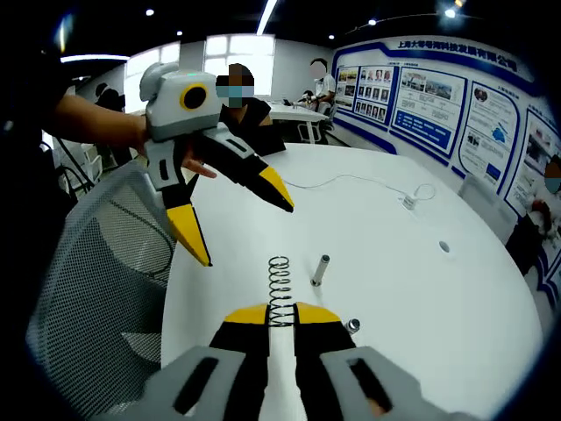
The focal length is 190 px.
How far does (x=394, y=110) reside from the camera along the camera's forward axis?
2.090 meters

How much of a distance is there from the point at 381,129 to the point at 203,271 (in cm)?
320.4

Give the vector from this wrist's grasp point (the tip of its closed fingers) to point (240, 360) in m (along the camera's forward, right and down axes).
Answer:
(-0.077, -0.019, -0.013)

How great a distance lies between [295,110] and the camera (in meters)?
2.237

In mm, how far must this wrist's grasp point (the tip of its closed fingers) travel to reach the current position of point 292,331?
109

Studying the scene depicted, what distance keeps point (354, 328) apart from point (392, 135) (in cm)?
298.9

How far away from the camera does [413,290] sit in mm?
247

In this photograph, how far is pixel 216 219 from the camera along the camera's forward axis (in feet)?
1.154

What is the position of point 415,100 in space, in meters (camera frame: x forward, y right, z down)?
(1.634, 1.763, -1.571)

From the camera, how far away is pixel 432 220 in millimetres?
423

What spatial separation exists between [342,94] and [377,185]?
3984 millimetres

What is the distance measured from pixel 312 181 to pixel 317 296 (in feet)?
1.125

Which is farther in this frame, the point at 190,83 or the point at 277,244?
the point at 277,244

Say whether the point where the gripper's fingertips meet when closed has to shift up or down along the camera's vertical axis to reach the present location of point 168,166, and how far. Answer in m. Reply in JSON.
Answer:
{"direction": "up", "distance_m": 0.106}

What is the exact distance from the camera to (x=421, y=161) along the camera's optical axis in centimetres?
185.6

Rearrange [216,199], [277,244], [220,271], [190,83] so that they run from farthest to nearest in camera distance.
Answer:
[216,199], [277,244], [220,271], [190,83]

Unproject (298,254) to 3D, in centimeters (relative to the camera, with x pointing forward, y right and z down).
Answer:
(30.2, 2.5, 6.2)

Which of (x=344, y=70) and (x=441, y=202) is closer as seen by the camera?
(x=441, y=202)

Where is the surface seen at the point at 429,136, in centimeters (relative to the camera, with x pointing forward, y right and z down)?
(161.7, 182.1, -101.5)

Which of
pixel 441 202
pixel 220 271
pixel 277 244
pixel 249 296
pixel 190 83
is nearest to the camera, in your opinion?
pixel 190 83

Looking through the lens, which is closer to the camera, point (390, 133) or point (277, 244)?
point (277, 244)

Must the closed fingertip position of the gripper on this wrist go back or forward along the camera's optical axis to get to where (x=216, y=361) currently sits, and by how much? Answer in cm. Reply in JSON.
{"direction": "back", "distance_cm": 7.9}

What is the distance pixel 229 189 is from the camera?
1.457ft

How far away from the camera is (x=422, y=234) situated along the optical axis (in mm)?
368

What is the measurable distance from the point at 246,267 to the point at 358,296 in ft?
0.578

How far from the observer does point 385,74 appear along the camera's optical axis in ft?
6.432

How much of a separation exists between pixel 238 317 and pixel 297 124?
8.156ft
